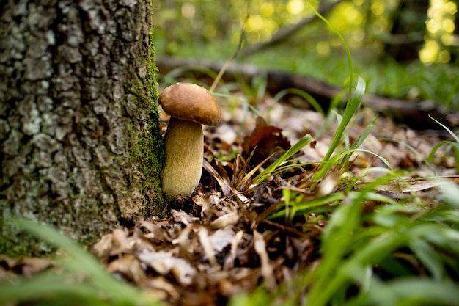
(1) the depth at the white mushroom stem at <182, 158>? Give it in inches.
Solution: 20.7 in
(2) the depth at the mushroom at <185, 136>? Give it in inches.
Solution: 20.4 in
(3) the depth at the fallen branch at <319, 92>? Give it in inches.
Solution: 48.3 in
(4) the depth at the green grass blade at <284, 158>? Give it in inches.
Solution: 20.9 in
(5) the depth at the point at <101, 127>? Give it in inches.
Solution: 17.6 in
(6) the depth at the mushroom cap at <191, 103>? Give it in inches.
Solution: 18.7 in
